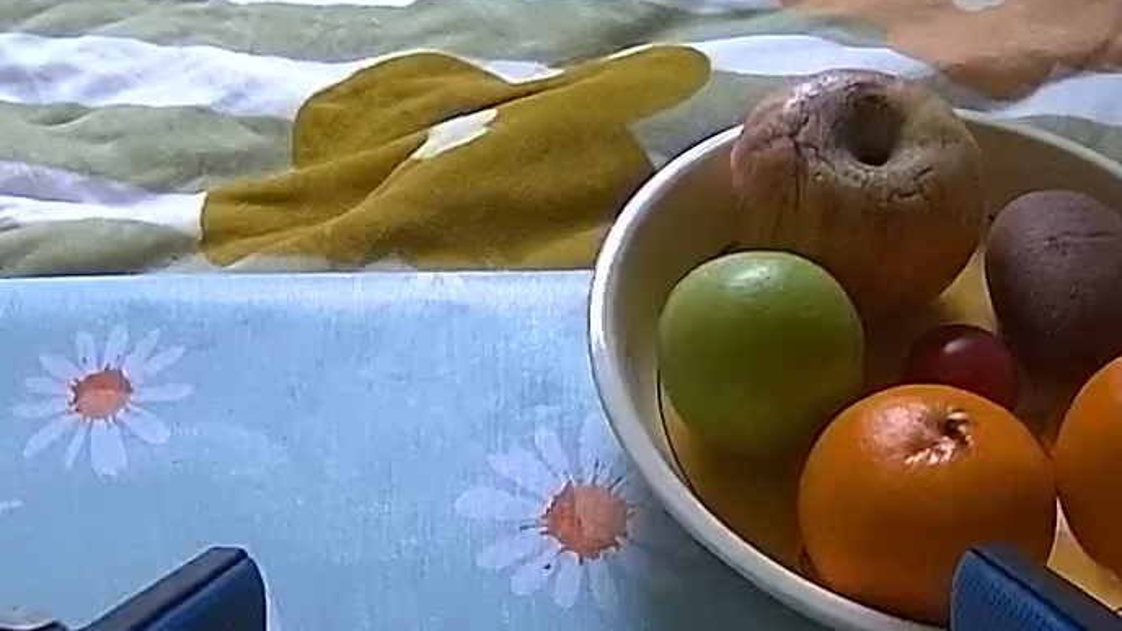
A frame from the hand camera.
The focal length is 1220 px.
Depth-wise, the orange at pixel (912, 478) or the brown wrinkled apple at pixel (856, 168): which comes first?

the orange

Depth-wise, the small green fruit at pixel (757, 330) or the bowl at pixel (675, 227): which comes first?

the small green fruit

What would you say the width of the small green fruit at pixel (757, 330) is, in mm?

50 mm

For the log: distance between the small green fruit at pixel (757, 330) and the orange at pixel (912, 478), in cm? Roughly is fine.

5 cm

